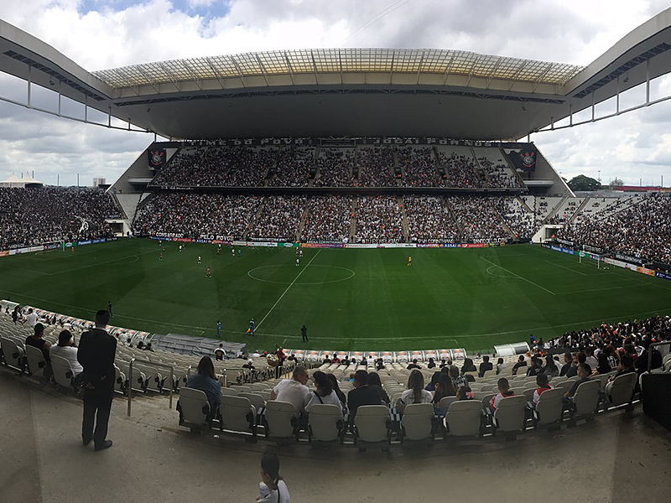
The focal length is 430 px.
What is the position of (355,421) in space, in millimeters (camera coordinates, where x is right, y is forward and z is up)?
(256, 5332, -2113)

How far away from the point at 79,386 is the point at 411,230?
157 ft

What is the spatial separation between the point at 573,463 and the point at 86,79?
171 ft

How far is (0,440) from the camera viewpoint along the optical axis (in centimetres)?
556

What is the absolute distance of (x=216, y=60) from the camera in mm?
42616

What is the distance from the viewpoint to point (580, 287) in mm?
27724

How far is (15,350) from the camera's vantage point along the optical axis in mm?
7870

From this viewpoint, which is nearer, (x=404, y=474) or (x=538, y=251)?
(x=404, y=474)

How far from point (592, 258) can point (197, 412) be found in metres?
40.6

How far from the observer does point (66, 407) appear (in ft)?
21.3

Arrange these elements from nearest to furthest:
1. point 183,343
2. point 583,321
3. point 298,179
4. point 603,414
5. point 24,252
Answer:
point 603,414
point 183,343
point 583,321
point 24,252
point 298,179

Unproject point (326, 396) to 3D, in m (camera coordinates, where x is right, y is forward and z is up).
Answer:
(-0.10, 5.47, -1.84)

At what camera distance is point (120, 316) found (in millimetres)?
22797

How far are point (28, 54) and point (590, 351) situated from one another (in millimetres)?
44065

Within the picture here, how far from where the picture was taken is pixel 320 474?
4921 mm

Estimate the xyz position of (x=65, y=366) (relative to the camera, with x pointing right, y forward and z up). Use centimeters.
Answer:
(-411, 690, -177)

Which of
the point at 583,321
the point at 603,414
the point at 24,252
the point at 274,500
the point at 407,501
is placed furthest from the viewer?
the point at 24,252

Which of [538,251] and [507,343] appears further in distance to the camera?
[538,251]

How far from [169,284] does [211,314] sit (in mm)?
7723

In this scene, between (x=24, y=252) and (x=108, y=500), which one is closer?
(x=108, y=500)

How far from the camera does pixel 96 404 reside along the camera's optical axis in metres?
5.42

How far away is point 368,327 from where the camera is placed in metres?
21.0

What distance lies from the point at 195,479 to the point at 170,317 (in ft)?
62.3
